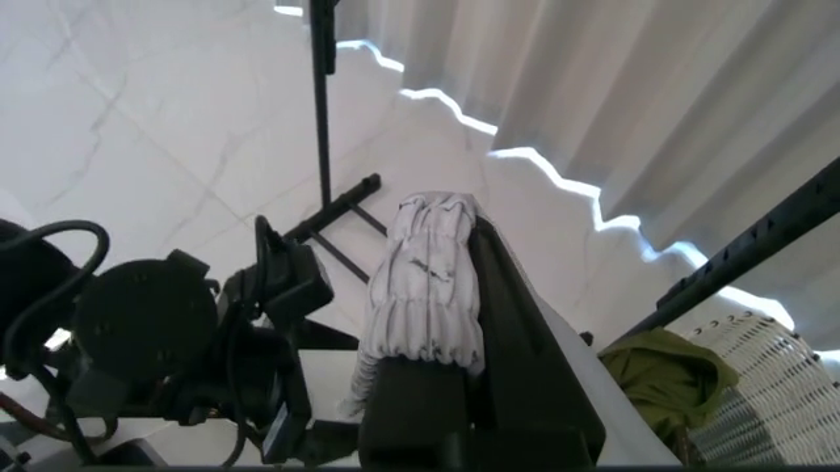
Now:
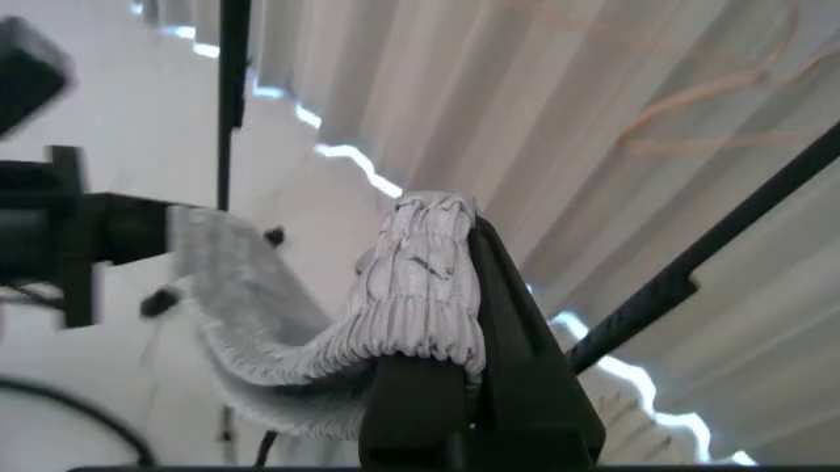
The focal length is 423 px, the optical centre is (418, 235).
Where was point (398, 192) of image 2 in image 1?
[491, 129]
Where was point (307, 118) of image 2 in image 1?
[390, 64]
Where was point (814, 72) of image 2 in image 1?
out of view
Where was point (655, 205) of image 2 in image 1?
[798, 108]
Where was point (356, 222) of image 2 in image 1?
[448, 163]
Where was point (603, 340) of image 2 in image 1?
[740, 253]
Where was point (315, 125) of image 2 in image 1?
[399, 70]
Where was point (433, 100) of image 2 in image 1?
[521, 23]
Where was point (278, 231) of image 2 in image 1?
[375, 178]
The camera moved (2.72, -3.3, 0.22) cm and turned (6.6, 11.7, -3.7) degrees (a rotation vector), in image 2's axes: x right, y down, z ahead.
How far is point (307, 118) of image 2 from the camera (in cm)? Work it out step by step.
In image 1: (390, 64)
Lens distortion: small
Without the rotation = (390, 64) rotated by (-6.6, -11.7, 3.7) degrees = (313, 110)
Disparity in y = 110 - 118 = -8 px, too small to triangulate
Estimated depth ≈ 160.4 cm
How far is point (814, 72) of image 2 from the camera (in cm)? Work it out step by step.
In image 1: out of view, so can't triangulate
Estimated depth ≈ 78.9 cm
